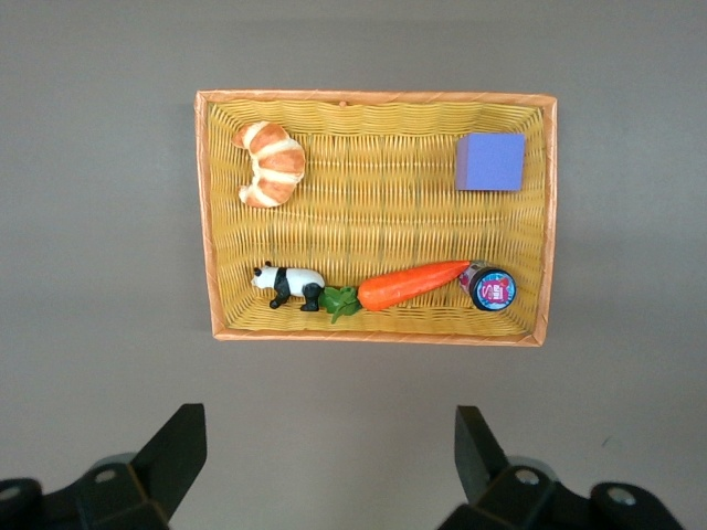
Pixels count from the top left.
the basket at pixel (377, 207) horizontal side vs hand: Right.
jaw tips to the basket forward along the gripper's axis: 38.4cm.
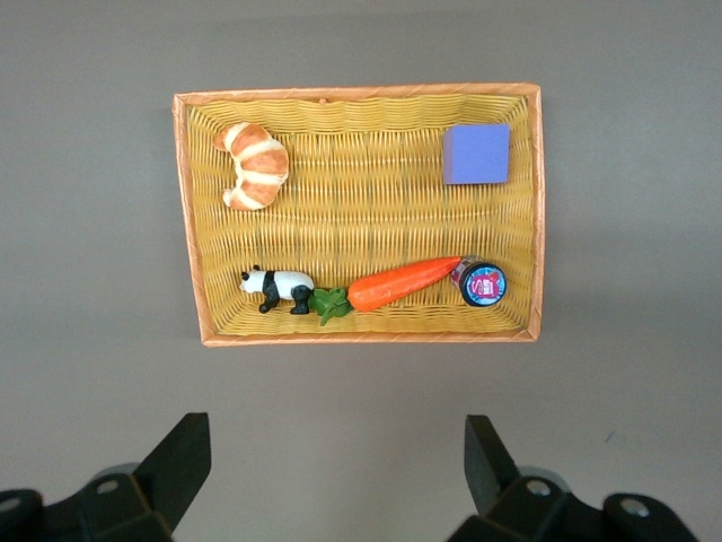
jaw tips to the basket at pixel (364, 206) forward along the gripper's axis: 38.5cm.
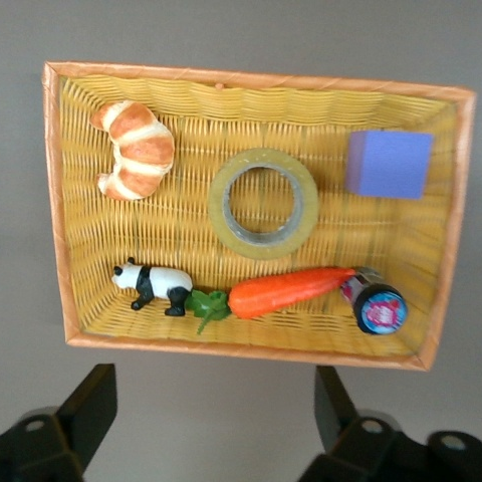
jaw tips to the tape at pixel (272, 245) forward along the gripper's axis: 23.6cm.
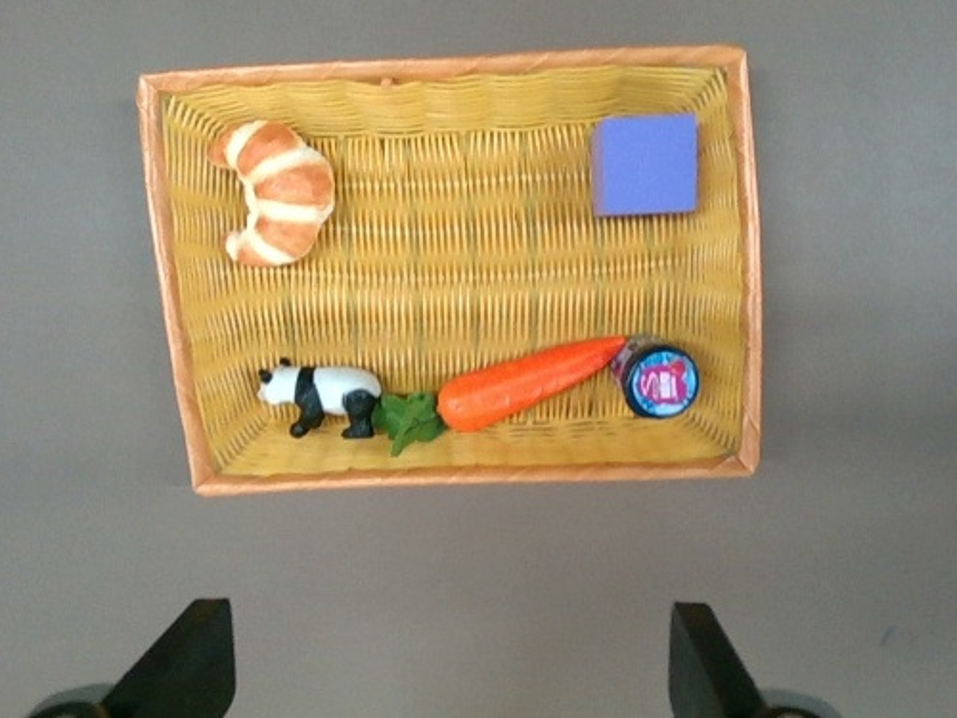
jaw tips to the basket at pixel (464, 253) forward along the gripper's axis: 39.4cm.
